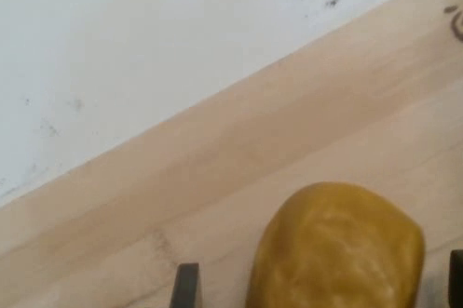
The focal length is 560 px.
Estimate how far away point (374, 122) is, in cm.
24.0
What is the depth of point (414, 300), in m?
0.194
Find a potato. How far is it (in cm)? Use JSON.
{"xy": [335, 270], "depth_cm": 19.0}
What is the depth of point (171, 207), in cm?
25.3
